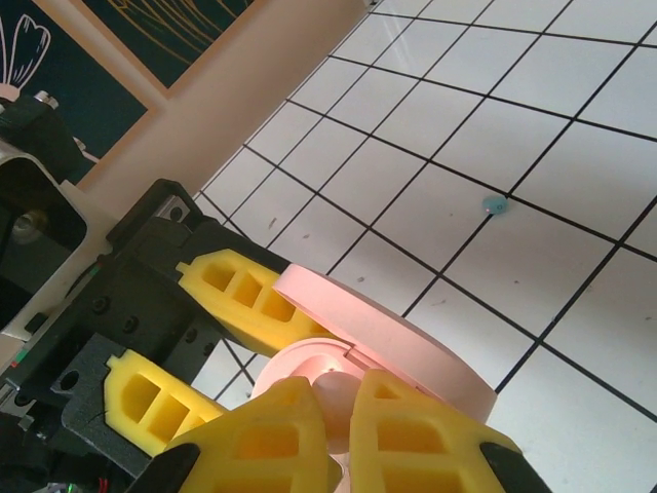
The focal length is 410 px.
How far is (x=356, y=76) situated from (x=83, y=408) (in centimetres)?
57.0

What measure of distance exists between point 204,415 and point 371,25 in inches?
26.35

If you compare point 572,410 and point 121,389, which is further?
point 572,410

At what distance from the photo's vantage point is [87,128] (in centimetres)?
57.3

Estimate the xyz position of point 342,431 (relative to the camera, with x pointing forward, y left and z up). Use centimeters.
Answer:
(8.2, -0.3, -3.7)

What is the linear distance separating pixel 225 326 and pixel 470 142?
1.206 ft

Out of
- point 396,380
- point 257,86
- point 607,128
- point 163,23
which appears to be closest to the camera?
point 396,380

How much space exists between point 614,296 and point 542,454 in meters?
0.127

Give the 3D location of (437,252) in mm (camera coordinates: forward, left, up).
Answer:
(386, -104, -1)

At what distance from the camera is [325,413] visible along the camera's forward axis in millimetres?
79

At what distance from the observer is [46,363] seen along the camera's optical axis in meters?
0.127

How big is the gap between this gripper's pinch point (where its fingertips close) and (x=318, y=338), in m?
0.031

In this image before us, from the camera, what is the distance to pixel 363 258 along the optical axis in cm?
42.3

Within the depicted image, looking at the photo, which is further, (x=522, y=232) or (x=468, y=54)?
(x=468, y=54)

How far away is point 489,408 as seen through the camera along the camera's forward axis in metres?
0.090

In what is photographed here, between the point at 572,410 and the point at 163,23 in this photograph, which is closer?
the point at 572,410

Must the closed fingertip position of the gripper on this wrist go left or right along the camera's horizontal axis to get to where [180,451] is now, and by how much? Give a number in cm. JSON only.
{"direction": "left", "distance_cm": 2.5}

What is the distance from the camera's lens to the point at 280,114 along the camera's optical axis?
637 mm

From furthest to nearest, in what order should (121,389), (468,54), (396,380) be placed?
(468,54), (121,389), (396,380)

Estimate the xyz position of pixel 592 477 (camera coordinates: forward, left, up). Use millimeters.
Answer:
(255, -168, -143)

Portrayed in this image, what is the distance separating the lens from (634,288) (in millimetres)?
294

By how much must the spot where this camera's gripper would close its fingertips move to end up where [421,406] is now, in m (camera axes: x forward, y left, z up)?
(-0.019, -0.015, 0.006)

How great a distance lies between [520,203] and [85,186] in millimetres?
590

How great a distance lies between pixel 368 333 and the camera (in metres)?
0.086

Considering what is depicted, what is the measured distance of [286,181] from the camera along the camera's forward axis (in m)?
0.546

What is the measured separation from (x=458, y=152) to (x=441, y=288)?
15.8 cm

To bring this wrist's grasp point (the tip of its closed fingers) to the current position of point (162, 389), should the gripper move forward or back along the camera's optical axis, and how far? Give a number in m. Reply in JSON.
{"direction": "forward", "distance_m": 0.025}
